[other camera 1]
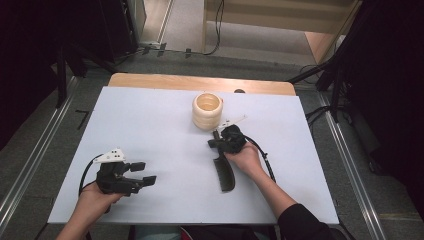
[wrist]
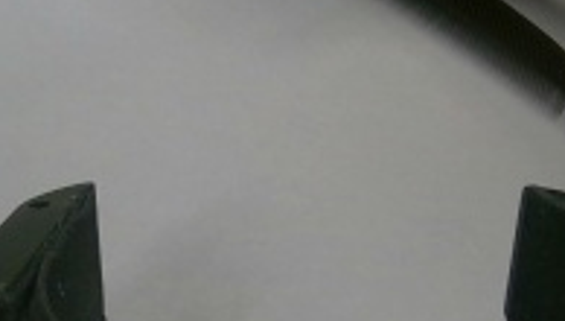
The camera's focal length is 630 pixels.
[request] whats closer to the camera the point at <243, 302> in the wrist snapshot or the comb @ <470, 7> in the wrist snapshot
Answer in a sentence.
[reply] The point at <243, 302> in the wrist snapshot is closest.
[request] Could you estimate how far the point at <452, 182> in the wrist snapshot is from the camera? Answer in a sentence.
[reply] The camera is 23.2 cm from the point at <452, 182> in the wrist snapshot.
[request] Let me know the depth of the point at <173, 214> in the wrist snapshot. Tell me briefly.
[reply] 17.3 cm, roughly.
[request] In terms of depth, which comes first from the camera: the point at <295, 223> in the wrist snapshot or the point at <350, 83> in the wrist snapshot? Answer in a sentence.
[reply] The point at <295, 223> in the wrist snapshot is closest.
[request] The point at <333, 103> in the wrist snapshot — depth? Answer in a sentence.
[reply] I'd estimate 23.1 cm.
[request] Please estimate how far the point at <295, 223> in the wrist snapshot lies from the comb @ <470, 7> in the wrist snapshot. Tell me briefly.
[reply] About 16.5 cm apart.
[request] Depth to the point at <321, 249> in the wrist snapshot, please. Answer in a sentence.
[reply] I'd say 18.7 cm.
